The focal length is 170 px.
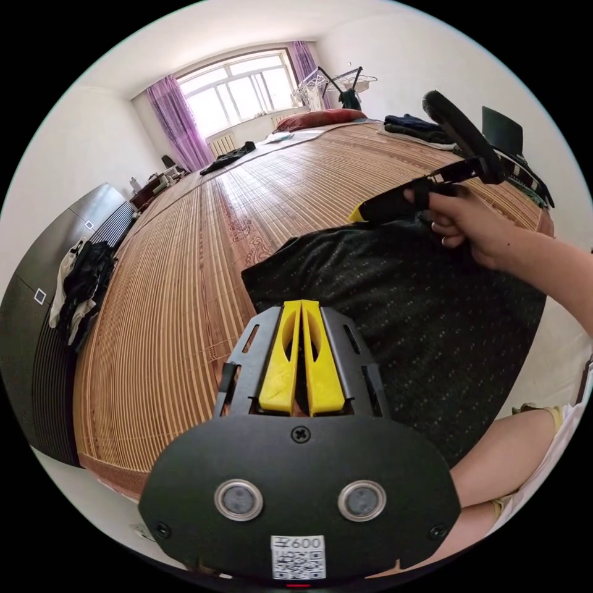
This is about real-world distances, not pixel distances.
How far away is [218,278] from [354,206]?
0.32 metres

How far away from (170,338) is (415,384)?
37.4 cm

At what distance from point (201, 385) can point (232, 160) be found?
138.8cm

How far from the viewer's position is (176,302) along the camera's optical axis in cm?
30.8

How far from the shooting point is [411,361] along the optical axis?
0.493 ft

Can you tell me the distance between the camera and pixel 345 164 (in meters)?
0.48

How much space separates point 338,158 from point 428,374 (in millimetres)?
734

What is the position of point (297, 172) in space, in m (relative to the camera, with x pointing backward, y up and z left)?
(-0.508, 0.444, 0.014)

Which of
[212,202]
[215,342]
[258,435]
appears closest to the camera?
[258,435]

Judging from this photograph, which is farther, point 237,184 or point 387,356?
point 237,184

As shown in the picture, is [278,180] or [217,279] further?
[278,180]

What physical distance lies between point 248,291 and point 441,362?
0.27 m

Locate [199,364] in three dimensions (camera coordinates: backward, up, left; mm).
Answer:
(-223, -93, 152)

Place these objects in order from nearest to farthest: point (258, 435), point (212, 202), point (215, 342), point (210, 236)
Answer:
1. point (258, 435)
2. point (215, 342)
3. point (210, 236)
4. point (212, 202)

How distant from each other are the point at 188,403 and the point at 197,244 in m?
0.38

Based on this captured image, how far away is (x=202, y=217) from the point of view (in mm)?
491

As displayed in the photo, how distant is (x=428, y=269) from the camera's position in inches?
7.86

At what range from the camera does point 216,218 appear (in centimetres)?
45.7

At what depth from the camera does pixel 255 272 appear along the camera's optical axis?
0.26 m

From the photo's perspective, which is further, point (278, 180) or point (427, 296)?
point (278, 180)

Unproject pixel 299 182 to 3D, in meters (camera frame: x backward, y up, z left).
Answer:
(-0.455, 0.357, 0.005)

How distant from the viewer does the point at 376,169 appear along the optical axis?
423mm

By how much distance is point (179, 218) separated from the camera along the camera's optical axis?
1.865ft
